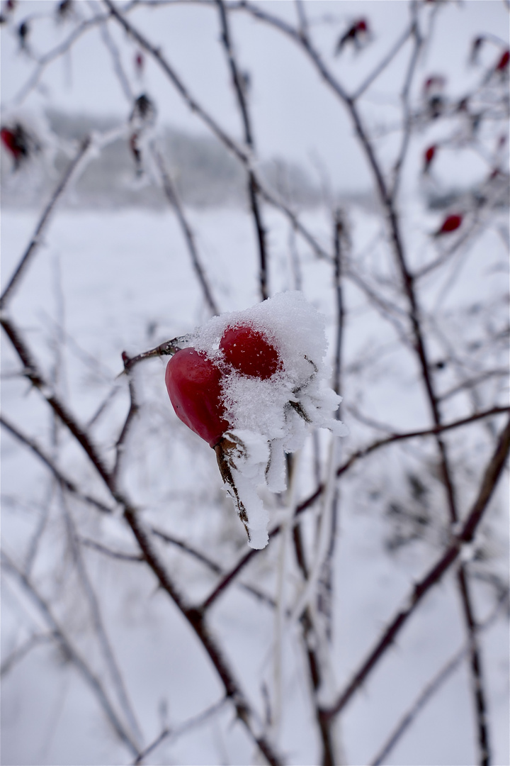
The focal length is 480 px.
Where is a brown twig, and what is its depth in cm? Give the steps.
Location: (185, 230)
Opposite edges: (153, 146), (215, 315)
Span in pixels = sqrt((215 - 153)^2 + (315 - 146)^2) = 180 px
Real span ≈ 6.2 cm
Distance from the camera = focal length * real span / span in pixels = 480 * 6.2 / 180 = 16.5 cm
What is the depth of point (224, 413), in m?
0.069
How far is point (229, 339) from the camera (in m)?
0.070
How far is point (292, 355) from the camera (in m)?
0.070
